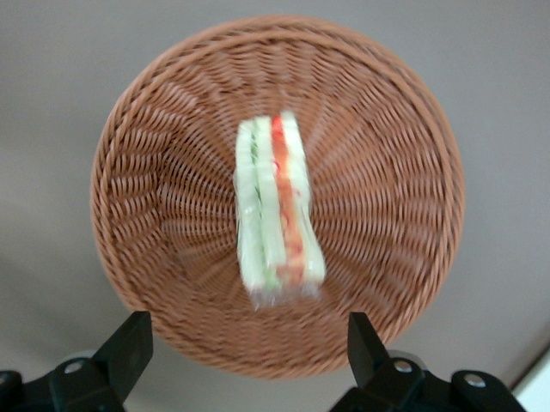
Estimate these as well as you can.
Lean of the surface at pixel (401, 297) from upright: 30 degrees
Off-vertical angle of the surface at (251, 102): 85 degrees
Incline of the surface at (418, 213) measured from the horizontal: 59 degrees
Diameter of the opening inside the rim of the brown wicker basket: 27.4 centimetres
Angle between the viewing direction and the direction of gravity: 13 degrees
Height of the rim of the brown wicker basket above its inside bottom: 4.8 centimetres
